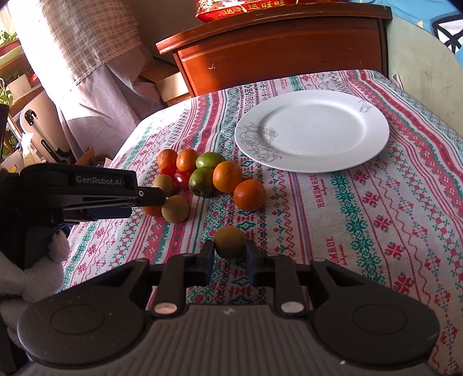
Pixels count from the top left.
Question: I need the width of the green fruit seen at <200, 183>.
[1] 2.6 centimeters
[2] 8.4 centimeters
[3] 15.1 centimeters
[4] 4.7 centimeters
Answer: 1

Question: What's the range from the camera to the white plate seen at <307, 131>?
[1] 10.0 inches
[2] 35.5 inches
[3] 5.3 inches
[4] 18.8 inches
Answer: 1

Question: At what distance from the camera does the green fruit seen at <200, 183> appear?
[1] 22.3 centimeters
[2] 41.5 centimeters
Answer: 1

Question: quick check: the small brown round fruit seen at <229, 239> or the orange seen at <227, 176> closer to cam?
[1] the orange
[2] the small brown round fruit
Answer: 2

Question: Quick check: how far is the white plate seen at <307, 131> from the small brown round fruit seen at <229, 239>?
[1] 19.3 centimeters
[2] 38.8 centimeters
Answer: 1

